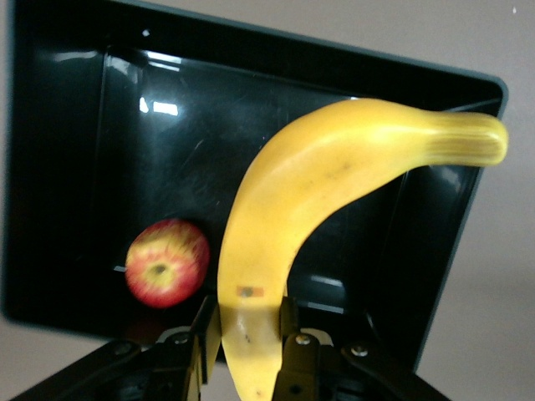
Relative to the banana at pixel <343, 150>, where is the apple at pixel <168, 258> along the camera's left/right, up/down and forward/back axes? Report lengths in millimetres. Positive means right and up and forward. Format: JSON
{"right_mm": -110, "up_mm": -64, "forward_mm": 154}

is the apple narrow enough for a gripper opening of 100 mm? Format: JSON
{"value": true}

